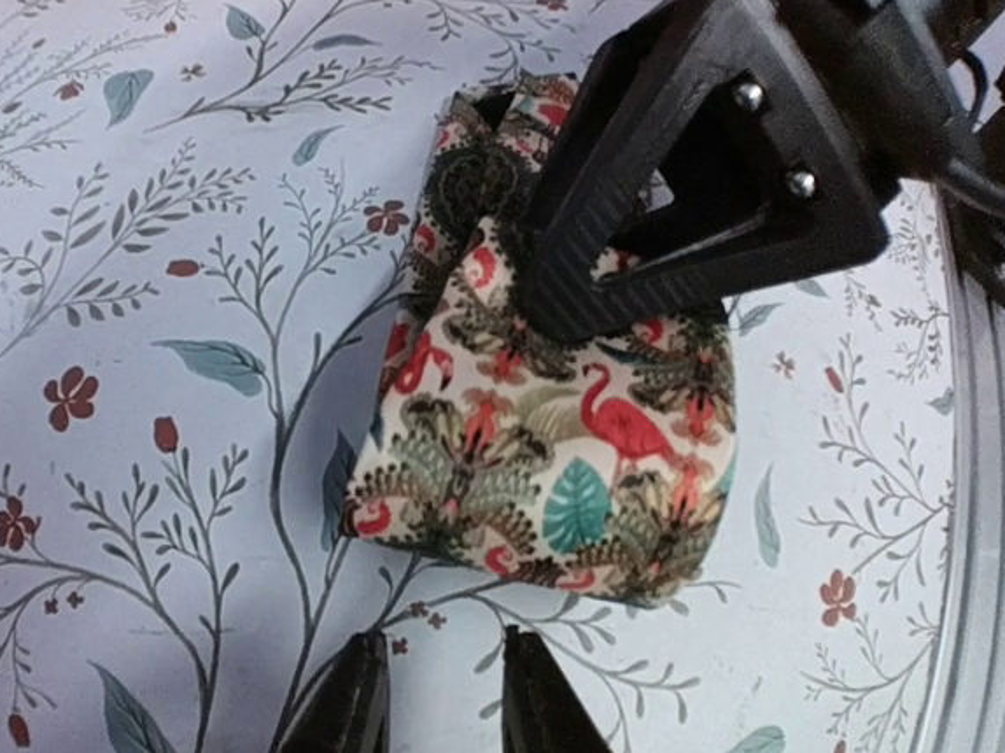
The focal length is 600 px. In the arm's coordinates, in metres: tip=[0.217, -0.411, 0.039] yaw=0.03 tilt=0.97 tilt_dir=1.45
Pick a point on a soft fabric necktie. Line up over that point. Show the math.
Soft fabric necktie: pixel (526, 457)
Where the gripper would land: (416, 656)
Gap right in the picture ≈ 0.015 m
Gap up in the picture ≈ 0.037 m
Picture right, in the arm's axes = (cos(yaw), sin(yaw)) = (cos(0.03), sin(0.03)) = (1.000, 0.030)
Picture up, in the arm's axes = (-sin(yaw), cos(yaw)) = (-0.030, 1.000)
Move = gap right · picture right + gap up · picture up = 0.015 · (1.000, 0.030) + 0.037 · (-0.030, 1.000) = (0.014, 0.037) m
New position = tip + move = (0.217, -0.411) + (0.014, 0.037) = (0.231, -0.374) m
Length of the move = √(0.014² + 0.037²) = 0.040 m
Lined up already (within 0.02 m)? 0.040 ≥ 0.02, so no
